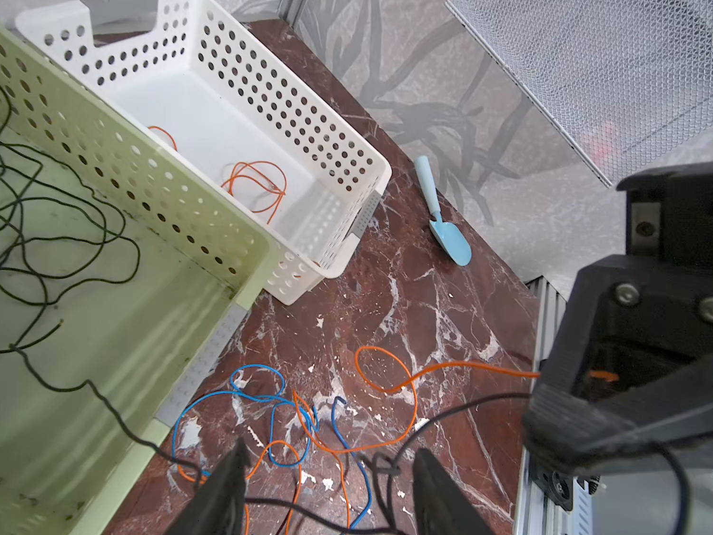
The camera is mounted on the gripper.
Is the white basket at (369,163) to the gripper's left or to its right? Right.
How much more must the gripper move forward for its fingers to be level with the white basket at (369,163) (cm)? ~37 cm.
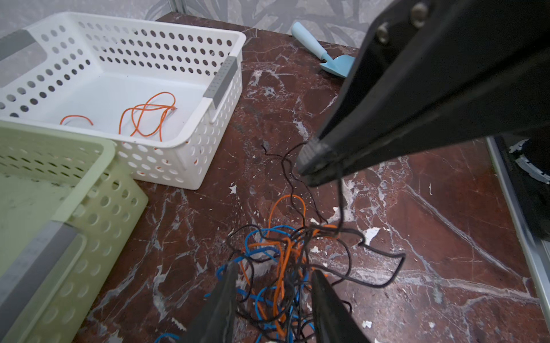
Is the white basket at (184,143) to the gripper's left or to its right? Left.
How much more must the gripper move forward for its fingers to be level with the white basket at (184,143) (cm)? ~10 cm.
